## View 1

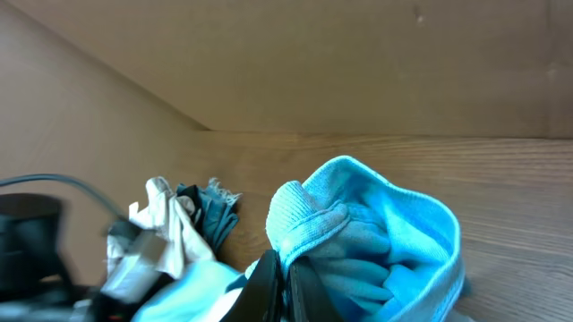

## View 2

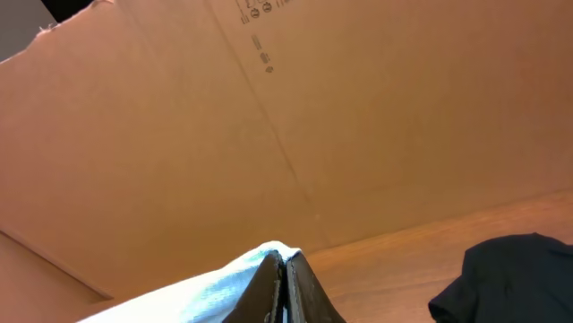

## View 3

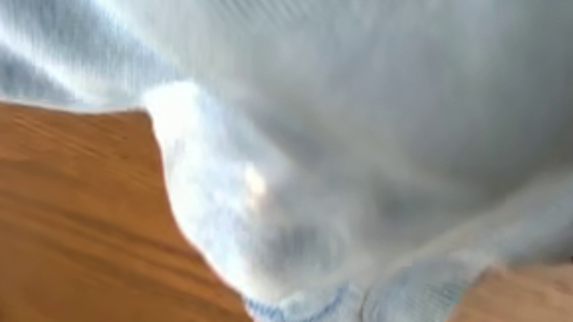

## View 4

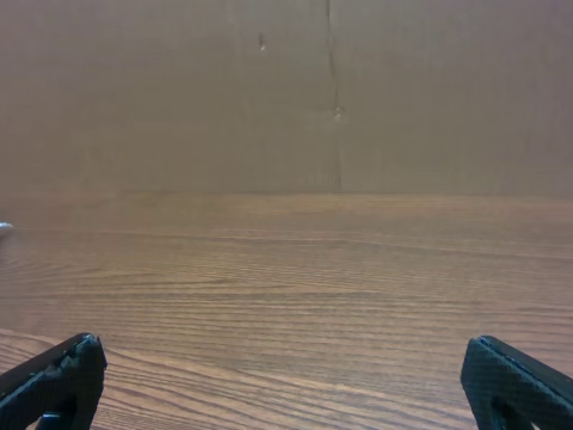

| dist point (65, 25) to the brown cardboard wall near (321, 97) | 43.1 centimeters |
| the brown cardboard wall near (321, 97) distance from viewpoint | 57.2 centimeters |
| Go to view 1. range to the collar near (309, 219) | 9.4 centimeters |
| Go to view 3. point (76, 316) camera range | 29.4 centimeters |
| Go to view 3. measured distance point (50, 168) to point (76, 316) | 10.4 centimeters |
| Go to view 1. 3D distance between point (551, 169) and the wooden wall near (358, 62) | 27.7 centimeters |
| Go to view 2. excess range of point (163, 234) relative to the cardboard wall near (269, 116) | 21.8 centimeters |
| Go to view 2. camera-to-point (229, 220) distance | 79.6 centimeters |
